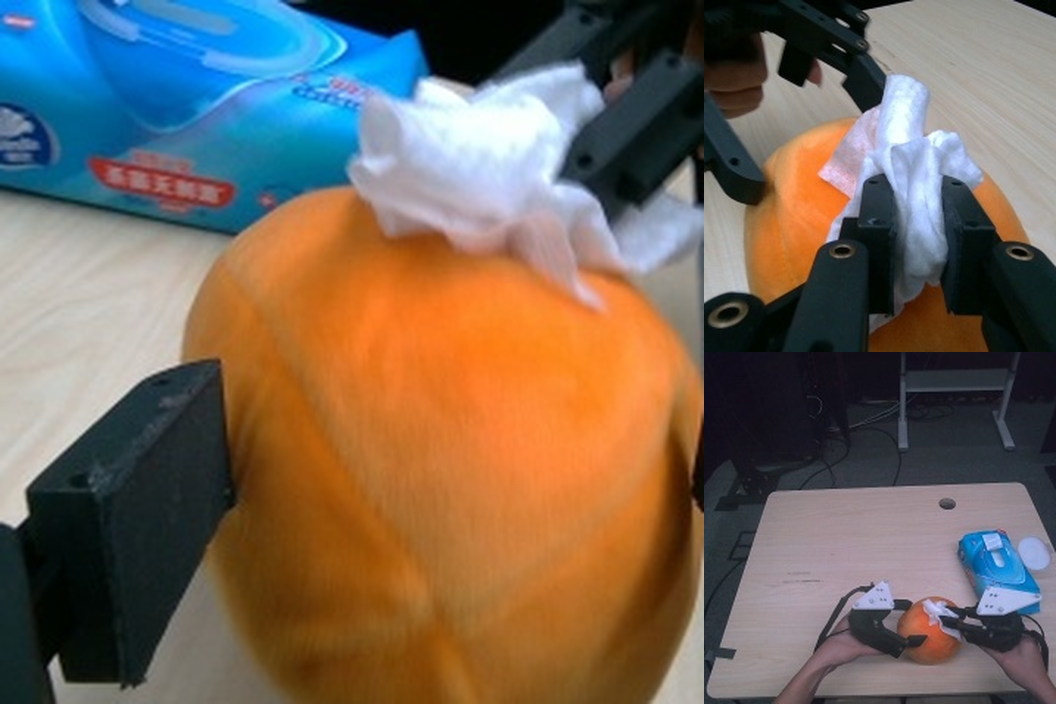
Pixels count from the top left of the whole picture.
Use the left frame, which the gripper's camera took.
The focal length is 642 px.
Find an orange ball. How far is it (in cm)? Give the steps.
Position in the image: (445, 487)
Endpoints: (231, 447), (696, 447)
Size in the image = 696 - 231 = 465 px
Real size ≈ 7.1 cm
Depth = focal length * real size / size in the image = 642 * 7.1 / 465 = 9.8 cm
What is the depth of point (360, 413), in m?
0.10
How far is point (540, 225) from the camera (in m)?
0.10
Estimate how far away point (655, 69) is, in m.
0.11
